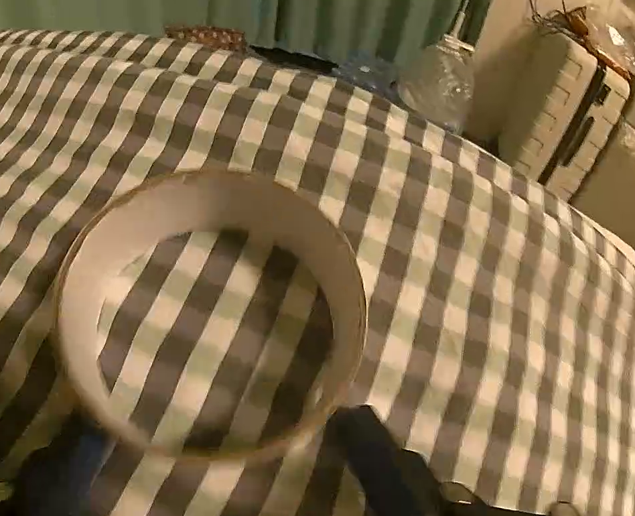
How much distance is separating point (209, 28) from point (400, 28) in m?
0.746

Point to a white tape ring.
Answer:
(211, 315)

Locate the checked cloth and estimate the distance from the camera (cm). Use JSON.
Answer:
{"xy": [508, 315], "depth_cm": 14.0}

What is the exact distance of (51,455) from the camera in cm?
6.7

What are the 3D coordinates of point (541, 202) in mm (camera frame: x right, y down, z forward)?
(107, -28, 173)

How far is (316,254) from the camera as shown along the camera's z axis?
12.7 cm

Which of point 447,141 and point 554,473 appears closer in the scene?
point 554,473

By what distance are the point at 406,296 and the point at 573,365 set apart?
0.258 feet

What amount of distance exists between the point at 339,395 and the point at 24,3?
818 millimetres

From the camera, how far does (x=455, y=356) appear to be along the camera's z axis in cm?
12.7

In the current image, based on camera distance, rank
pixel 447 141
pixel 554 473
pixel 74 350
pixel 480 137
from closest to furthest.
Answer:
1. pixel 74 350
2. pixel 554 473
3. pixel 447 141
4. pixel 480 137

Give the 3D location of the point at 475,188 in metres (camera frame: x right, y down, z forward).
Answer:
(0.065, -0.029, 0.158)

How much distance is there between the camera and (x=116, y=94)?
0.157m

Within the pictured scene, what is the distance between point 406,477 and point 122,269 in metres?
0.099

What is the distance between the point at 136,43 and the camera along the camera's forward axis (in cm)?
19.0

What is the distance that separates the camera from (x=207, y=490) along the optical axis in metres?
0.090

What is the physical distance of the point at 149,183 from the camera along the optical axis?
111 mm

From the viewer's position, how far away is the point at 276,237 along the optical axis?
13.2 cm

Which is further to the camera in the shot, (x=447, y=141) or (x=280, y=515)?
(x=447, y=141)
